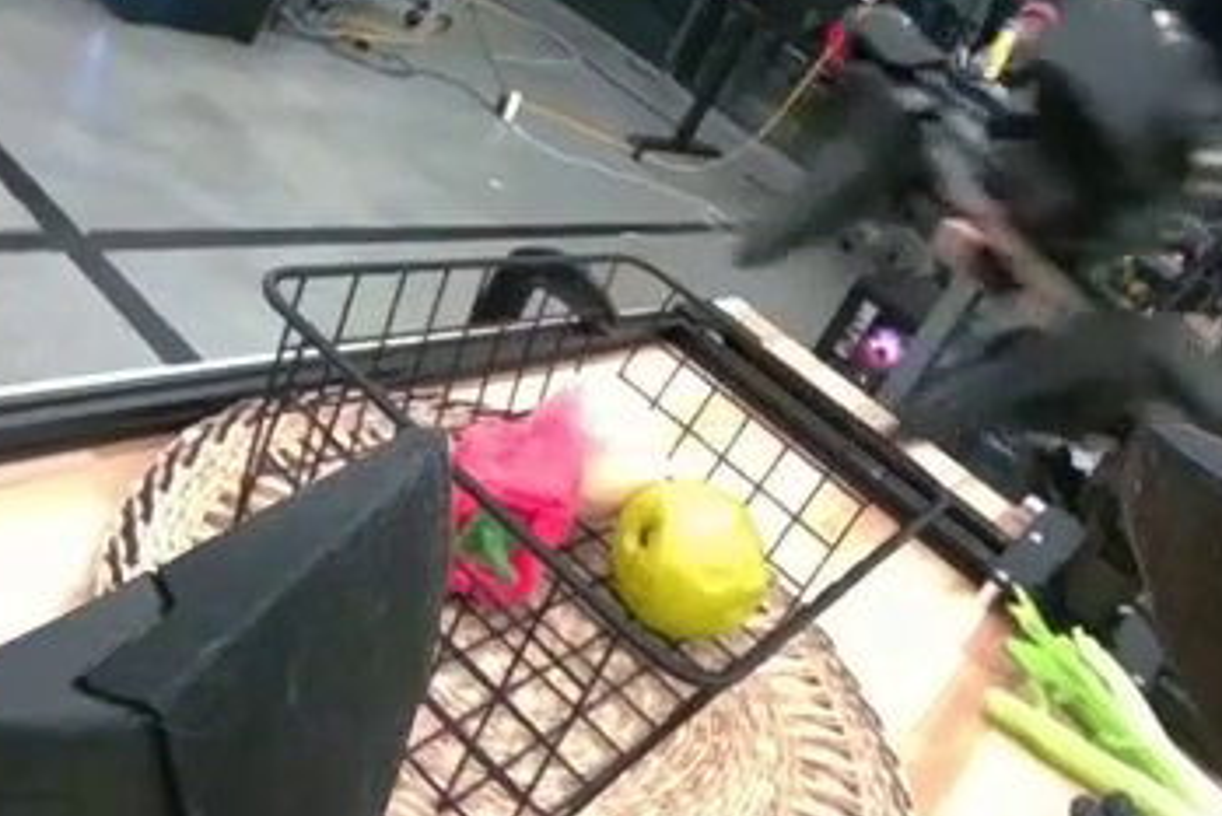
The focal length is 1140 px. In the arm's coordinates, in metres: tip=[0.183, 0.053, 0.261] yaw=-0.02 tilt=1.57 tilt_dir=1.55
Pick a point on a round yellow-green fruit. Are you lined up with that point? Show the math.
Round yellow-green fruit: pixel (688, 537)
Spot straight below the gripper: below the image
Gap right in the image ≈ 0.111 m
Gap up in the image ≈ 0.361 m
Image right, in the arm's axes = (cos(yaw), sin(yaw)) = (cos(-0.02), sin(-0.02)) = (1.000, -0.020)
Image up, in the arm's axes = (-sin(yaw), cos(yaw)) = (0.020, 1.000)
Move = gap right × image right + gap up × image up = 0.111 × (1.000, -0.020) + 0.361 × (0.020, 1.000) = (0.118, 0.359) m
New position = tip + move = (0.183, 0.053) + (0.118, 0.359) = (0.301, 0.412) m
Length of the move = √(0.118² + 0.359²) = 0.378 m
Lined up (within 0.02 m)? 0.378 ≥ 0.02, so no
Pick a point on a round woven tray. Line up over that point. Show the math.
Round woven tray: pixel (758, 810)
Spot straight below the gripper: below the image
Gap right in the image ≈ 0.178 m
Gap up in the image ≈ 0.281 m
Image right, in the arm's axes = (cos(yaw), sin(yaw)) = (cos(-0.02), sin(-0.02)) = (1.000, -0.020)
Image up, in the arm's axes = (-sin(yaw), cos(yaw)) = (0.020, 1.000)
Move = gap right × image right + gap up × image up = 0.178 × (1.000, -0.020) + 0.281 × (0.020, 1.000) = (0.184, 0.277) m
New position = tip + move = (0.183, 0.053) + (0.184, 0.277) = (0.367, 0.330) m
Length of the move = √(0.184² + 0.277²) = 0.333 m
Lined up before moving (within 0.02 m)? 0.333 ≥ 0.02, so no
